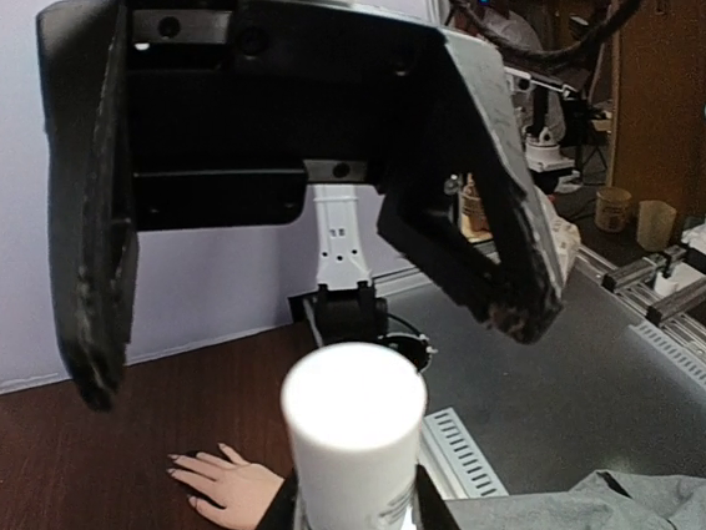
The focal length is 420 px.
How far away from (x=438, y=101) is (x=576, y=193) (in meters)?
3.462

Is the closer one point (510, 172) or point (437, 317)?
point (510, 172)

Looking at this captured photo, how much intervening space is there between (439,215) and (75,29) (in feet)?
0.350

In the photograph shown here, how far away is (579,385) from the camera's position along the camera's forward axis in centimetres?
48.8

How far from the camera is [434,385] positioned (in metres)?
0.534

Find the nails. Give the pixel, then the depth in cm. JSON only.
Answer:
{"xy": [175, 457], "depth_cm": 45.0}

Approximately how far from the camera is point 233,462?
44.8 cm

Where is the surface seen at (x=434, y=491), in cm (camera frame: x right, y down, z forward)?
(1.7, 4.7, 7.7)

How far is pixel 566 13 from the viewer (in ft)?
10.842

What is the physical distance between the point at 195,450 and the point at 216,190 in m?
0.475

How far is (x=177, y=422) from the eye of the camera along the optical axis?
20.69 inches

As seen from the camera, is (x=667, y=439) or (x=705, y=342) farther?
(x=705, y=342)

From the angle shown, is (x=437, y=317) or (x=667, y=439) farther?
(x=437, y=317)

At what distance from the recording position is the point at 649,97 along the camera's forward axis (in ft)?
6.799

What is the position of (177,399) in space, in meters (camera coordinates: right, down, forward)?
(-0.260, 0.199, 0.564)

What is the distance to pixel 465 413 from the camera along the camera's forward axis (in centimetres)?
48.6

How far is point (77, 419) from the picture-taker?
53.2 centimetres

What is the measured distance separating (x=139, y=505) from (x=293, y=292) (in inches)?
17.42
